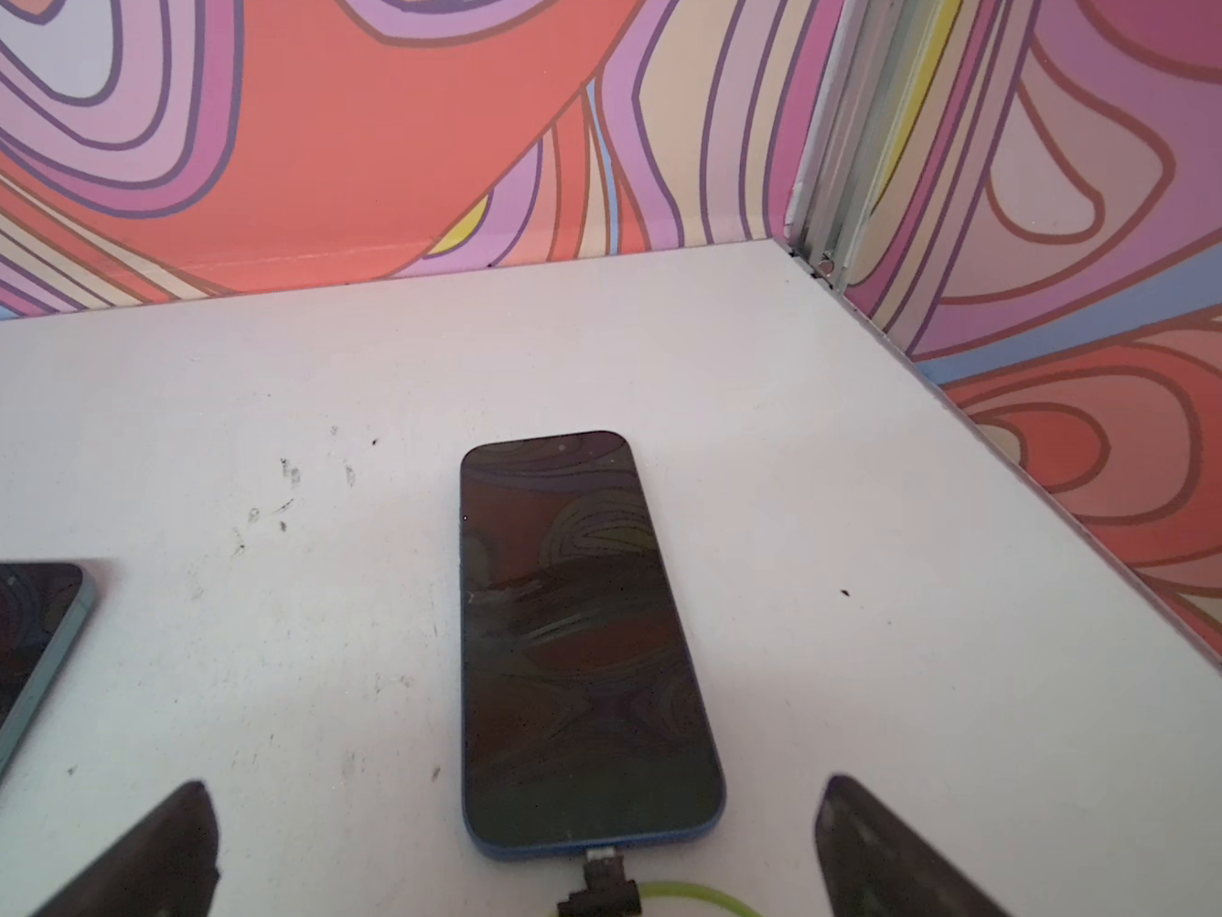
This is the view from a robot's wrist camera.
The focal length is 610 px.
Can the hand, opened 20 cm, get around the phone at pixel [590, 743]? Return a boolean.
true
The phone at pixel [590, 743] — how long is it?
14.6 cm
